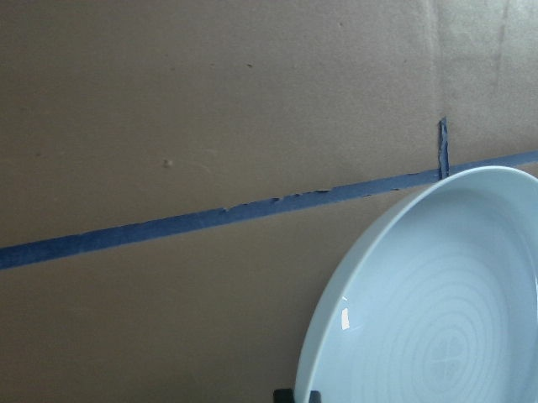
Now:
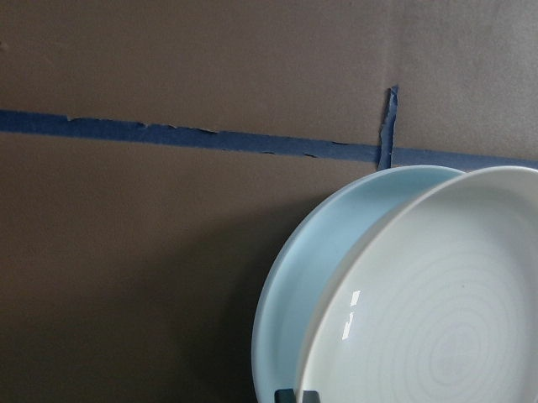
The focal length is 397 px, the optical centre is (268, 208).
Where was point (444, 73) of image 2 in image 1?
[475, 98]
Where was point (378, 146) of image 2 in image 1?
[439, 168]
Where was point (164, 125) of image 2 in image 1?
[292, 195]
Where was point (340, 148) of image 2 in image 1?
[414, 177]
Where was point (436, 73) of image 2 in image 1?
[470, 99]
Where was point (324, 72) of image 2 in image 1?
[394, 121]
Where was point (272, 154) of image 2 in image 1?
[369, 196]
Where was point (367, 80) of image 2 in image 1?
[425, 118]
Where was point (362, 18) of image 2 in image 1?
[414, 70]
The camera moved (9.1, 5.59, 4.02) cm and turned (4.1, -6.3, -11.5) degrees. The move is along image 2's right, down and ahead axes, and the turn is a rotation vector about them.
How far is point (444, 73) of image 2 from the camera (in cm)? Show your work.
Match in image 1: (475, 98)
Lens distortion: small
Corrected for the turn = (475, 98) rotated by (-4.1, 6.3, 11.5) degrees = (547, 171)
Parallax in x = 547 − 444 = 103 px
Pixels from centre = 547 − 268 = 279 px
Depth = (focal length × move right − pixels from centre × move ahead) / parallax = (397 × 9.1 − 279 × 4.02) / 103 = (3612.7 − 1121.58) / 103 = 2491.12 / 103 = 24.2 cm
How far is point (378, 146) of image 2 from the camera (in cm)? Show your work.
Match in image 1: (439, 168)
Lens distortion: small
Corrected for the turn = (439, 168) rotated by (-4.1, 6.3, 11.5) degrees = (495, 236)
Parallax in x = 495 − 378 = 117 px
Pixels from centre = 495 − 268 = 227 px
Depth = (focal length × move right − pixels from centre × move ahead) / parallax = (397 × 9.1 − 227 × 4.02) / 117 = (3612.7 − 912.54) / 117 = 2700.16 / 117 = 23.1 cm
